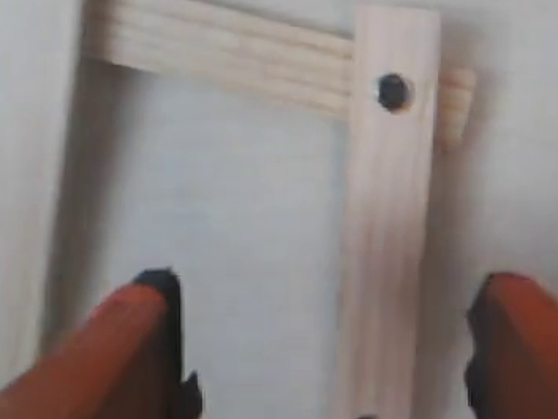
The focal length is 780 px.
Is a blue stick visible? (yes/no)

no

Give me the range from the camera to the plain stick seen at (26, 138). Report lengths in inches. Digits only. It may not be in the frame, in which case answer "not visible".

6.7

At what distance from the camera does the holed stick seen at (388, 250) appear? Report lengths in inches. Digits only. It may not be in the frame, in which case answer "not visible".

6.7

